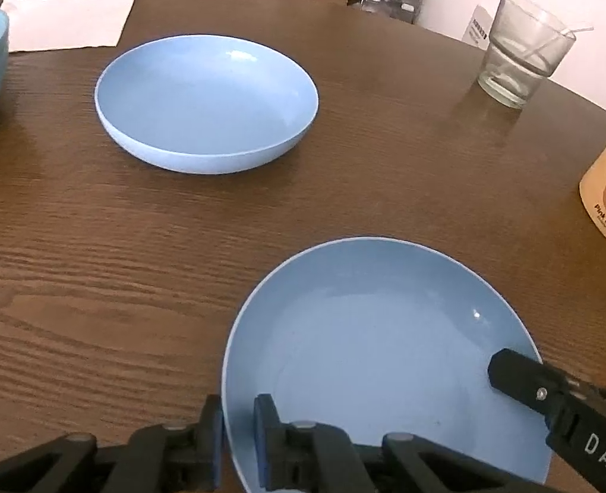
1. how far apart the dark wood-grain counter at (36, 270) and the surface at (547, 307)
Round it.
32 cm
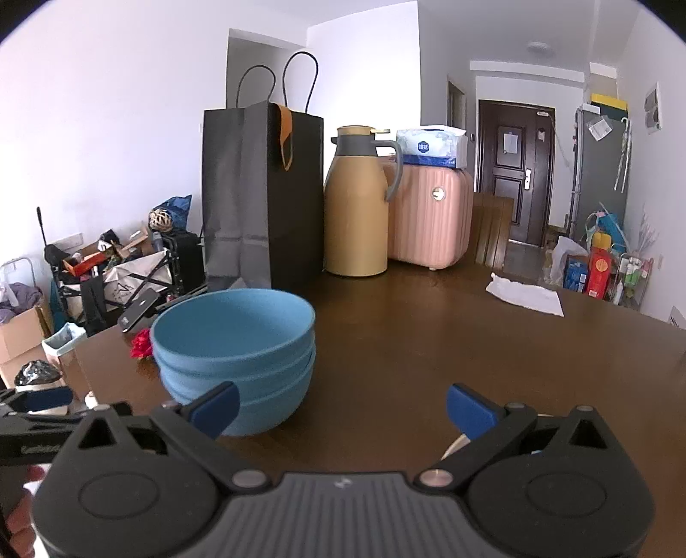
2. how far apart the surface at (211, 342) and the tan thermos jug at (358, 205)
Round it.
41 cm
